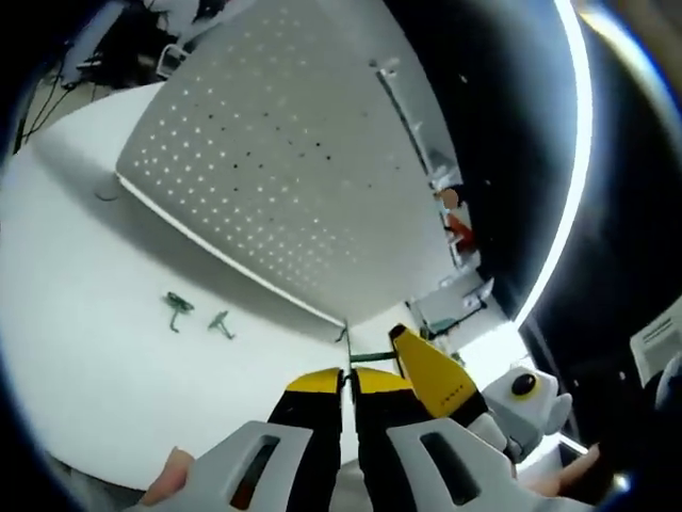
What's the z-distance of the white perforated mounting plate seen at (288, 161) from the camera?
28 cm

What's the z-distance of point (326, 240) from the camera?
40 cm

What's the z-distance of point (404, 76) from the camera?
203 cm

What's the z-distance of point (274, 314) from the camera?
43 cm

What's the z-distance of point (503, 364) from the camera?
381 cm

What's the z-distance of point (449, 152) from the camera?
299 cm

